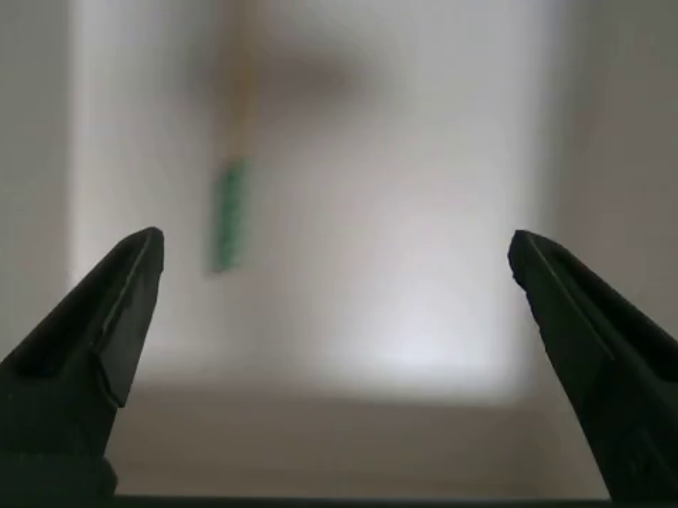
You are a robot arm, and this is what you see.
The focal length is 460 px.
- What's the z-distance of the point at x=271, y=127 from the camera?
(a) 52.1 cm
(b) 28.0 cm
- (b)
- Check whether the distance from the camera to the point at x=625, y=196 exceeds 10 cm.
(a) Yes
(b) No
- (a)
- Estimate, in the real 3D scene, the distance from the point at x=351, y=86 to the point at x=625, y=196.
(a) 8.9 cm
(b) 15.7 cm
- (b)
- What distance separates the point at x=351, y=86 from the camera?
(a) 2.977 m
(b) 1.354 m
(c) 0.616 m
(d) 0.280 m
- (d)
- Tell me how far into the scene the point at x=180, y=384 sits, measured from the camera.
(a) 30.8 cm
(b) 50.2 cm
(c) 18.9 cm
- (a)
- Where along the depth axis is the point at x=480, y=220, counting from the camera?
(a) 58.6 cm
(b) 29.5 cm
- (b)
